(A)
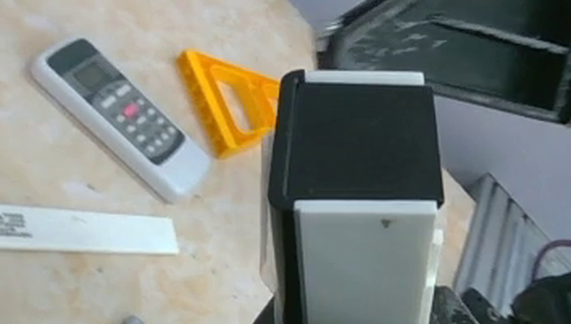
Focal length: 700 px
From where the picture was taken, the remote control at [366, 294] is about 101 mm away.
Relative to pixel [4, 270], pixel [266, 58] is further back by 279 mm.
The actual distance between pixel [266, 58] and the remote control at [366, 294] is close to 599 mm.
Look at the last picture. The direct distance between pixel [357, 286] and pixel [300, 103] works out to 28 mm.
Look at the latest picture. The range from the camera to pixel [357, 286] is 100 mm.
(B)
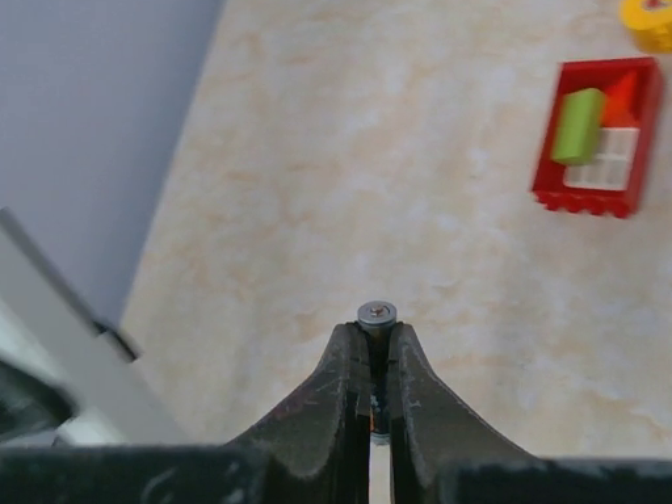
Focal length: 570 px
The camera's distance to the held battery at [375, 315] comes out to 141 mm.
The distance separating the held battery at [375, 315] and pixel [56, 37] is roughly 713 mm.
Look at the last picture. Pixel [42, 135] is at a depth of 712 mm.
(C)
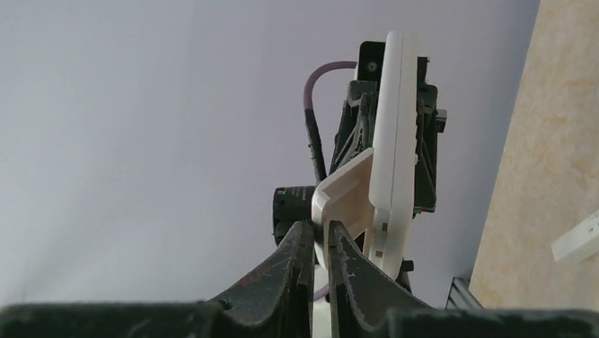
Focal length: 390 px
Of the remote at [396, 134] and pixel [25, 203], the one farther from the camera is pixel [25, 203].
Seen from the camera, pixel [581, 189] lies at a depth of 451 mm.
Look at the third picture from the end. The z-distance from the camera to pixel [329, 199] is 90 mm.
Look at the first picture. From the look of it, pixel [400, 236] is 92 mm from the camera.
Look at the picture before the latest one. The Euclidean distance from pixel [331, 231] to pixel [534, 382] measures 241 mm.
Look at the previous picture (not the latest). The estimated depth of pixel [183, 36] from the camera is 812 mm.
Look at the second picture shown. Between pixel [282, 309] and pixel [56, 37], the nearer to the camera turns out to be pixel [282, 309].
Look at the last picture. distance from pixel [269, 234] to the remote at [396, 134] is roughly 636 mm
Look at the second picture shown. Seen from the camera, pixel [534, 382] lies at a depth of 373 mm.
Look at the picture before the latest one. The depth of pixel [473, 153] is 453 mm.
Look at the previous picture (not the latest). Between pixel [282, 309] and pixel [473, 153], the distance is 236 mm.
